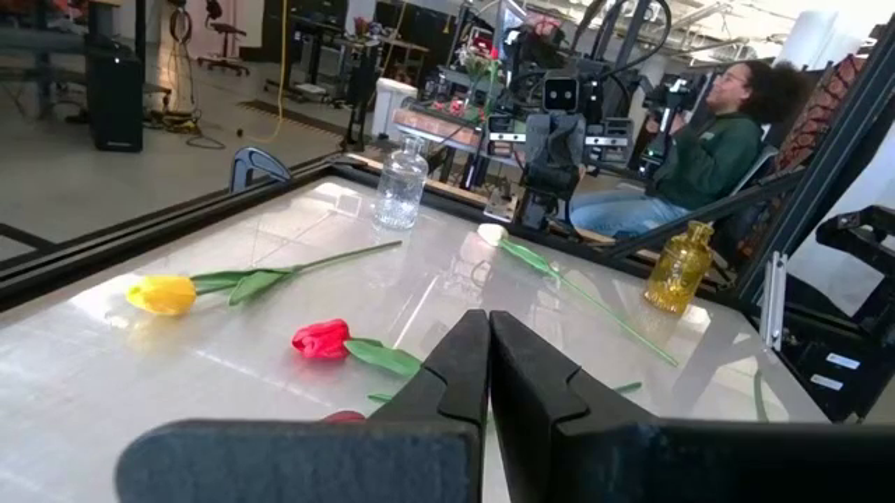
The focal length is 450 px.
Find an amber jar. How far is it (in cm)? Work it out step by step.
Location: (685, 260)
Edge pixels: (661, 307), (703, 223)
Size in the image = sqrt((703 - 661)^2 + (307 - 223)^2) = 94 px
True size ≈ 13.1 cm
Depth = focal length * true size / size in the image = 450 * 13.1 / 94 = 62.7 cm
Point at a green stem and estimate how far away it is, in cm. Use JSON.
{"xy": [396, 243], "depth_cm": 61.1}
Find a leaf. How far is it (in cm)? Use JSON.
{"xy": [259, 280], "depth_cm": 42.8}
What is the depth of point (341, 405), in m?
0.326
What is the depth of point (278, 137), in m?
4.051
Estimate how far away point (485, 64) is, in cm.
217.4
